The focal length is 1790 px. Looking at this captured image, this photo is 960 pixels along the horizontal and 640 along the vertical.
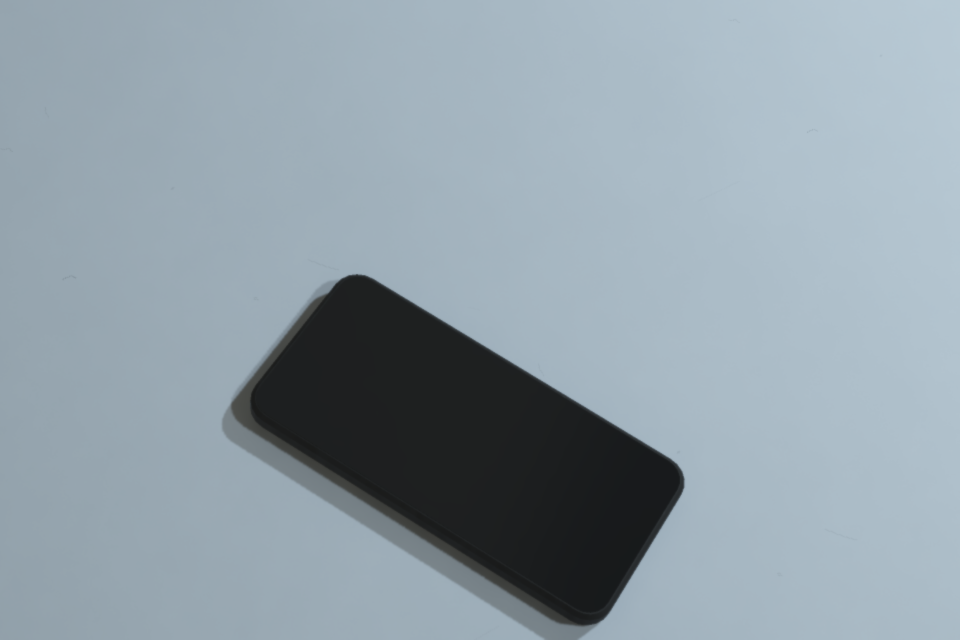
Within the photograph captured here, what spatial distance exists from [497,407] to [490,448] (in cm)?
1.6

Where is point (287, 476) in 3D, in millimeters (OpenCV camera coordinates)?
(-64, 52, 599)

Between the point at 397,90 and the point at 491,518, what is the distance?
0.181 meters

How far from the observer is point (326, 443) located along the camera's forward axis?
598 millimetres

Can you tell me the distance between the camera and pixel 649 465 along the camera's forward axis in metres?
0.610

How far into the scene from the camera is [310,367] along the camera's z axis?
0.611m

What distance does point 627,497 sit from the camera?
60.3 centimetres

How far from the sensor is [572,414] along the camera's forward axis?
2.019ft

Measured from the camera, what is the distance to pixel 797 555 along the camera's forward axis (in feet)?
2.002

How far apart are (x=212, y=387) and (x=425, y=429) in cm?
7.5

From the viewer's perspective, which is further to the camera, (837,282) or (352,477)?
(837,282)

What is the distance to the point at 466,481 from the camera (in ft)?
1.962

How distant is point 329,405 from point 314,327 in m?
0.030

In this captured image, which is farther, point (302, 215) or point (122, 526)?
point (302, 215)

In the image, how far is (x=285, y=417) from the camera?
0.600 metres

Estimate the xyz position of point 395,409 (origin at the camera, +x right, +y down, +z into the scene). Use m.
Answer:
(-0.029, 0.030, 0.607)

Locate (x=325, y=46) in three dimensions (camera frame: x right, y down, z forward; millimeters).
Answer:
(-59, -105, 688)

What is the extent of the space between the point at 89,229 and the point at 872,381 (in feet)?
0.939

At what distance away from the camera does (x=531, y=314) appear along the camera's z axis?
0.642m

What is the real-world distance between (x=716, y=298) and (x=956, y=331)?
0.299ft
